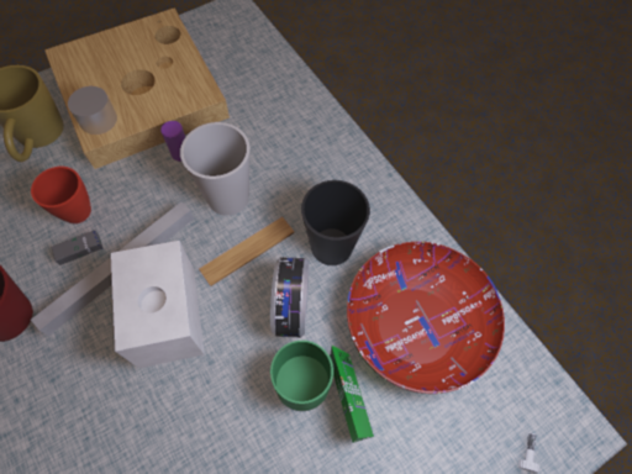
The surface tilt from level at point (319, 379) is 0°.
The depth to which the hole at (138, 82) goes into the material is 32 millimeters.
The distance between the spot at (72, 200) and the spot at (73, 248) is 60 millimeters.
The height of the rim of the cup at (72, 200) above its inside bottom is 58 millimeters.
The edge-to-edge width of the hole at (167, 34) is 37 millimeters.
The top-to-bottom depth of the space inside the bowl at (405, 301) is 49 millimeters.
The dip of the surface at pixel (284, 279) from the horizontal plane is 5°.
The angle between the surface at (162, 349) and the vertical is 0°.
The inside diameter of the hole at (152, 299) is 28 millimeters.
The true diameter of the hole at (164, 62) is 23 millimeters.
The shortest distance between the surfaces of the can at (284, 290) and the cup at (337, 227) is 18 millimeters.
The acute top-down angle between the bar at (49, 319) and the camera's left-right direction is 46°.
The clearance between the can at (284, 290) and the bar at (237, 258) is 44 millimeters.
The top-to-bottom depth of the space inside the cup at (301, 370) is 59 millimeters.
